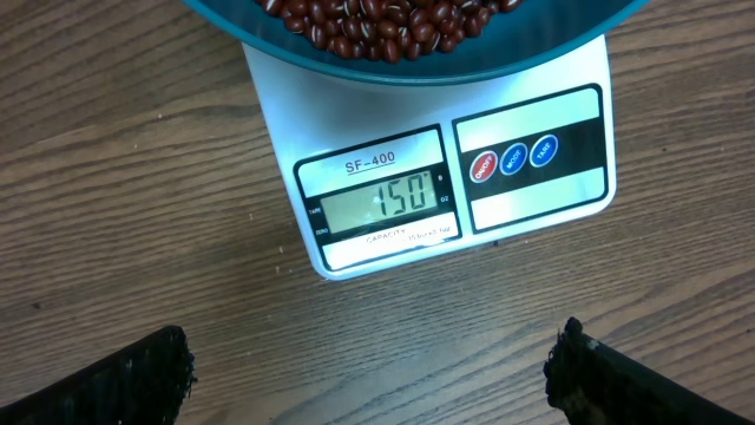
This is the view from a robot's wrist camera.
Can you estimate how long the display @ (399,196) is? About 5.2 centimeters
